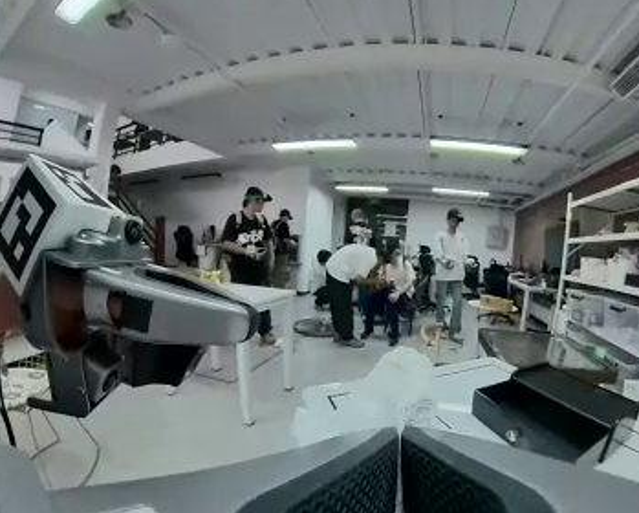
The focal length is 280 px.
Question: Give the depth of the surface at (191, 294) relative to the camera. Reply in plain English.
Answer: 0.17 m, roughly.

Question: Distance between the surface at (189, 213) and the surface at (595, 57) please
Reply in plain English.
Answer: It comes to 7.07 m.

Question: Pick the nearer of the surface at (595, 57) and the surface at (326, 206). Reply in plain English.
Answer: The surface at (595, 57), it seems.

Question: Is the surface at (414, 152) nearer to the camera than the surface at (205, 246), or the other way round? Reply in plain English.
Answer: The surface at (414, 152) is closest.

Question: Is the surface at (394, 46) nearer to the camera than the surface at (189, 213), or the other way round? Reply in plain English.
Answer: The surface at (394, 46), by the look of it.

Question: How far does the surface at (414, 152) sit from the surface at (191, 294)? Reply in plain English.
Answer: 4.95 m or so.

